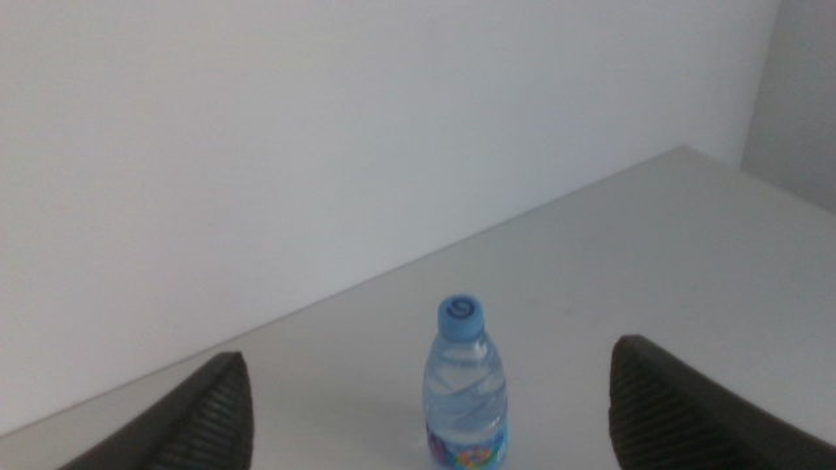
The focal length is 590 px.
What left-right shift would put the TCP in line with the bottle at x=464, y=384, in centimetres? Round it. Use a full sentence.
Relative to the jaws, the side-to-side position of the bottle at x=464, y=384 is 3 centimetres to the right.
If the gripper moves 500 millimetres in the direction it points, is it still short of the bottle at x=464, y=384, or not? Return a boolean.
false
